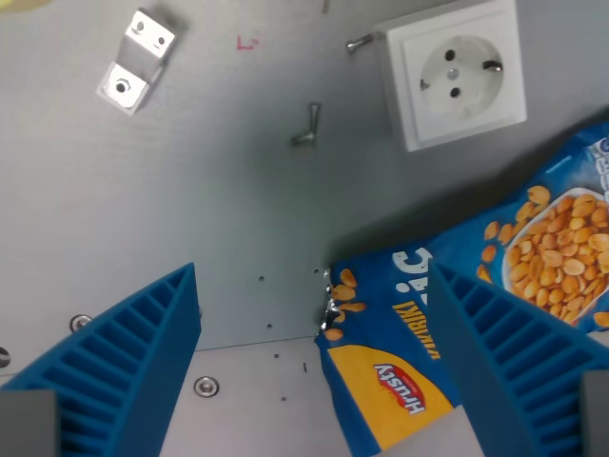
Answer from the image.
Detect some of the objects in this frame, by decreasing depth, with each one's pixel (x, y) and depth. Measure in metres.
metal screw: [205, 387], 0.407 m
metal screw: [5, 357], 0.398 m
metal screw: [76, 323], 0.387 m
metal screw: [307, 138], 0.340 m
blue peanut snack bag: [547, 245], 0.339 m
metal screw: [353, 46], 0.318 m
white power socket: [451, 71], 0.295 m
metal bracket: [146, 46], 0.293 m

